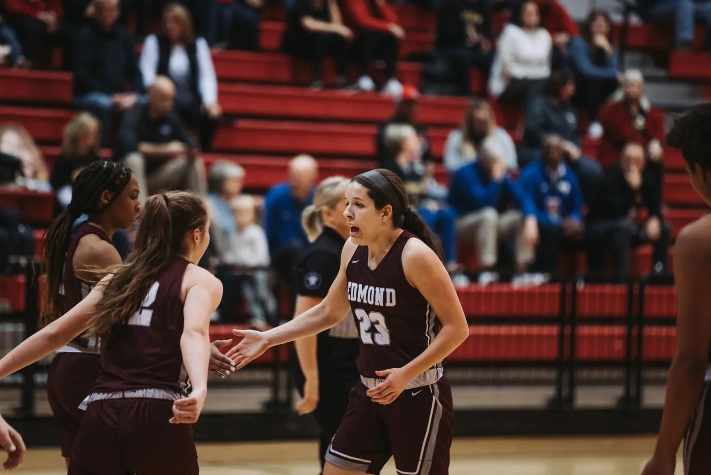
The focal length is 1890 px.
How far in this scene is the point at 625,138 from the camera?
1940 centimetres

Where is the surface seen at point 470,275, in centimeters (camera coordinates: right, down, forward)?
(84, 28, 1393)

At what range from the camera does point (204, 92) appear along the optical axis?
17.7m

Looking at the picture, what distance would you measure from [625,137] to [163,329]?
46.5ft

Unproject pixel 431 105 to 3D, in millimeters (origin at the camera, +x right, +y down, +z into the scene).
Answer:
(838, -1446, 20744)

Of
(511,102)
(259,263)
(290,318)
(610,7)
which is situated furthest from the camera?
(610,7)

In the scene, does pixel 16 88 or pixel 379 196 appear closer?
pixel 379 196

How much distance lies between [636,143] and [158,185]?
4.72m

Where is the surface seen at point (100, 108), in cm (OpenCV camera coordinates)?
(-224, -113, 1662)

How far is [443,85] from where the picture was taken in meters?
21.5

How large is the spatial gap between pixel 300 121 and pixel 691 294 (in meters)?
15.5

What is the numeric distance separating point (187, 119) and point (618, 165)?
4.00 metres

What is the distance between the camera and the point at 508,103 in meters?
21.1

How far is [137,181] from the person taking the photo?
7.12 m

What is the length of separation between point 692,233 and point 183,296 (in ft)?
5.53

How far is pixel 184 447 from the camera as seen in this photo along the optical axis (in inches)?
224

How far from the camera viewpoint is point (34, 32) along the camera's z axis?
1773 cm

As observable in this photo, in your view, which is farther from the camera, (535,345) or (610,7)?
(610,7)

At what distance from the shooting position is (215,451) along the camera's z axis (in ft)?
39.9

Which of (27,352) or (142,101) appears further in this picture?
(142,101)

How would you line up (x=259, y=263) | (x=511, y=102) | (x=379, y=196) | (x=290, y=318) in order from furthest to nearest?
(x=511, y=102) → (x=259, y=263) → (x=290, y=318) → (x=379, y=196)

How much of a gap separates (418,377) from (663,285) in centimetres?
742

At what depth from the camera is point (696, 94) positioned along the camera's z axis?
79.6 ft
